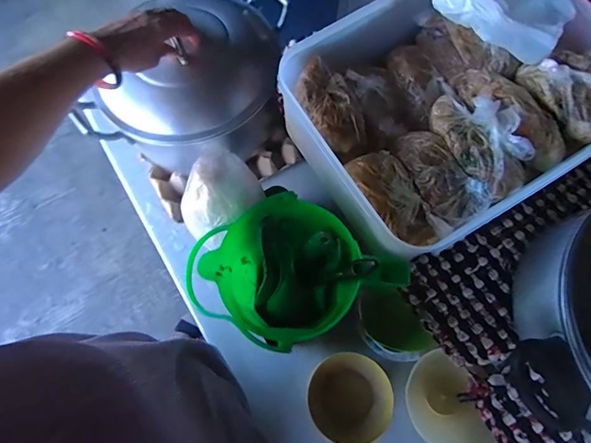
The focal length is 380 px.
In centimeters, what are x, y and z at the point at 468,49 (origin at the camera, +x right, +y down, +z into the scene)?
(22.4, -22.3, 49.6)

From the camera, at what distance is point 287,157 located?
68.0 cm

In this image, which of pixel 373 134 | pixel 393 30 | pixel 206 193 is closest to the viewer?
pixel 206 193

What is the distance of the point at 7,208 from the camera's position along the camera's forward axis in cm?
145.1

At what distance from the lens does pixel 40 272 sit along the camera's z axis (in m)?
1.357

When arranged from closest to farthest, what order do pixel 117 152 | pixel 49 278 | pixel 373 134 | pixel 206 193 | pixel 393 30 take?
1. pixel 206 193
2. pixel 373 134
3. pixel 393 30
4. pixel 117 152
5. pixel 49 278

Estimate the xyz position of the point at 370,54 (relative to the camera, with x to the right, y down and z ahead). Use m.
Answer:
(0.103, -0.230, 0.528)

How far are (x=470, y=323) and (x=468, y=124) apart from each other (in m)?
0.228

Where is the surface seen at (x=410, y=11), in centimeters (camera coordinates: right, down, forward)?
(14.9, -27.4, 49.7)

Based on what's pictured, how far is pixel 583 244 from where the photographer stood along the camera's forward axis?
0.428 meters

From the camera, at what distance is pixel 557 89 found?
1.473 ft

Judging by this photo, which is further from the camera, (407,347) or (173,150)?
(173,150)

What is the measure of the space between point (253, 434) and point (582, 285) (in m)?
0.391

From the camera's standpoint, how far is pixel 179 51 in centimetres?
51.0

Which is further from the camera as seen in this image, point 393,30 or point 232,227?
point 393,30

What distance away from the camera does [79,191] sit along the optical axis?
4.857ft

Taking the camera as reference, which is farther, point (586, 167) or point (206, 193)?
point (586, 167)

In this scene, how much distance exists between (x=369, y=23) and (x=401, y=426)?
0.597 metres

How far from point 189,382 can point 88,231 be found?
4.256ft

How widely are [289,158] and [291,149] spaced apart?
18mm

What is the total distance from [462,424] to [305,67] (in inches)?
20.81

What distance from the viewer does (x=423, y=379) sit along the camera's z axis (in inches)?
23.53

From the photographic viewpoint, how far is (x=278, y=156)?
0.686 m
